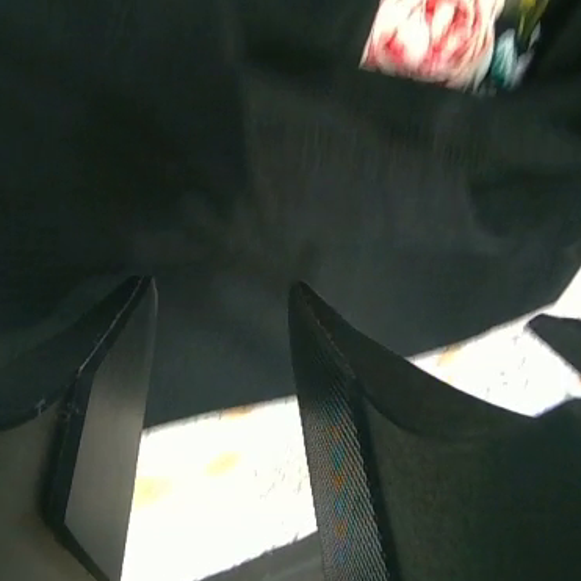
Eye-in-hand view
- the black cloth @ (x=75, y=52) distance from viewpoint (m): 0.134
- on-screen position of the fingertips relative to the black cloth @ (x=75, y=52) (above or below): below
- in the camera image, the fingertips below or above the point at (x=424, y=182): below
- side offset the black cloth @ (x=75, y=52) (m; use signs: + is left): 0.031
